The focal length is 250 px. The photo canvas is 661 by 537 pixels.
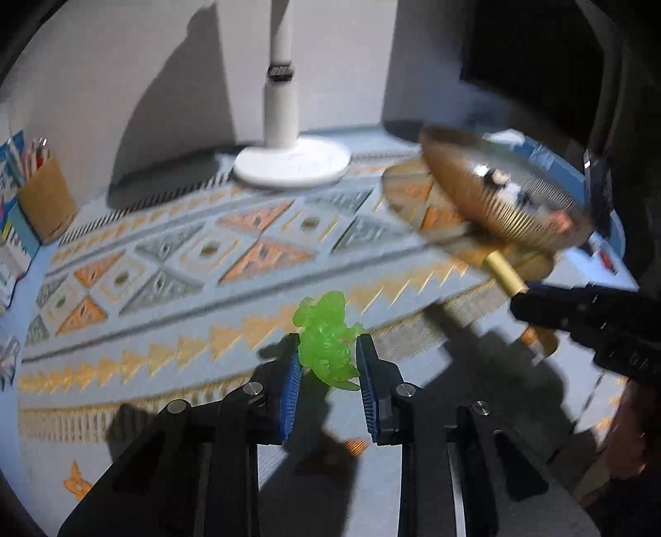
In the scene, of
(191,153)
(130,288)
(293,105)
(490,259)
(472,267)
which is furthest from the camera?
(191,153)

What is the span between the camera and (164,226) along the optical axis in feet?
0.781

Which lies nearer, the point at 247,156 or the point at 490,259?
the point at 490,259

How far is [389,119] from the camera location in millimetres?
420

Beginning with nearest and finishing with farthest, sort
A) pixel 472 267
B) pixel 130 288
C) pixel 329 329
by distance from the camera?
pixel 329 329
pixel 130 288
pixel 472 267

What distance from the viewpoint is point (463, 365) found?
0.154 metres

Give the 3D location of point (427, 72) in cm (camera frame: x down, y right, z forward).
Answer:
(-40.1, 19.8, 35.2)

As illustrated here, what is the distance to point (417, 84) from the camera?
37.2cm

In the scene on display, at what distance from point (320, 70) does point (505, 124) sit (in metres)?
0.563

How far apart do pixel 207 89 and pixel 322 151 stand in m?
0.209

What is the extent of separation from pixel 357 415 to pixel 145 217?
0.310 metres

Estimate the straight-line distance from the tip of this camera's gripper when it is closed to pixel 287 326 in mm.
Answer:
49

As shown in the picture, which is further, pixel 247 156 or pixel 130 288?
pixel 247 156

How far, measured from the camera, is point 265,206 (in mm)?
262

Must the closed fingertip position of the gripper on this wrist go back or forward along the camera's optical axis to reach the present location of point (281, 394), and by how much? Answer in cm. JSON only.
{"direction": "back", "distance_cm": 5.3}

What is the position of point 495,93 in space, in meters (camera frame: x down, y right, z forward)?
(-0.349, 0.323, 0.309)

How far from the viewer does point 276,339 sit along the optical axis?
0.539ft

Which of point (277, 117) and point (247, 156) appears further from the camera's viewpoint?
point (247, 156)

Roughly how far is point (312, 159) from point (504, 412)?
1.118 feet

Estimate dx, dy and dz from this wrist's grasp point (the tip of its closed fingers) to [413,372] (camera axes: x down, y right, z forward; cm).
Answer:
(2.9, 5.7, 2.1)

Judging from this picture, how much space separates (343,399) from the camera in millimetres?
140

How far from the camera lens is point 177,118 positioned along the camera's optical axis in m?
0.284

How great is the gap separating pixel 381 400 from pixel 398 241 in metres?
0.184

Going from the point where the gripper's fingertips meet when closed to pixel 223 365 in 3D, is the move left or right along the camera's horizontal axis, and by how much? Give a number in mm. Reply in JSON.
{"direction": "left", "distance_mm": 68}

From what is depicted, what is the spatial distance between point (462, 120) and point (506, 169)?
0.750 ft

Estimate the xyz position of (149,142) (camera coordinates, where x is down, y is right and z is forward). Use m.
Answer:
(-0.211, -0.283, 0.288)

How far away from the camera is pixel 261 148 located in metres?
0.329
